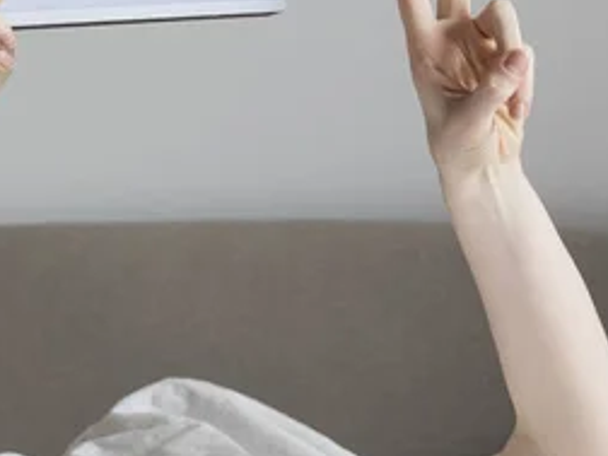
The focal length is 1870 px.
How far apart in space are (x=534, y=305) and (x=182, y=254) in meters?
0.71

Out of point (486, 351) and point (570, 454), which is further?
point (486, 351)

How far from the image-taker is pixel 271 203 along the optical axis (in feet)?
6.87

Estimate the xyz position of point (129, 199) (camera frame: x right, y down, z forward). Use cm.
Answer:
(-20, -3, 209)

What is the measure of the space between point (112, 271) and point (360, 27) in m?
0.39

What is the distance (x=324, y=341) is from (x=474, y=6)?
0.40 meters

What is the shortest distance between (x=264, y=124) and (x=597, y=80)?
369 mm

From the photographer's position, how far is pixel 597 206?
6.87 ft

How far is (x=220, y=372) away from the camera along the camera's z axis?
1964mm

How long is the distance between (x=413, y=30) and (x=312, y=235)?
0.65 meters

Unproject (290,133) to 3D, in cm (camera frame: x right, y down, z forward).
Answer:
(-1, -10, 209)

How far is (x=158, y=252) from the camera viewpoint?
6.53 feet

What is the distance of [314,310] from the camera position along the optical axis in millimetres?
1968

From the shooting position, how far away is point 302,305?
6.46 ft

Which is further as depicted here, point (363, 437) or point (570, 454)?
point (363, 437)

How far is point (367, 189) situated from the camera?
209cm

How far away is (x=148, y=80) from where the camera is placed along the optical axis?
2073mm

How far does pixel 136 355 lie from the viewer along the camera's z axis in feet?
6.44

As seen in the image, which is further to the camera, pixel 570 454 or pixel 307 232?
pixel 307 232

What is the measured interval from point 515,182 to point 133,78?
2.62ft

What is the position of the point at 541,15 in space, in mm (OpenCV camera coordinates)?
(260, -233, 2065)
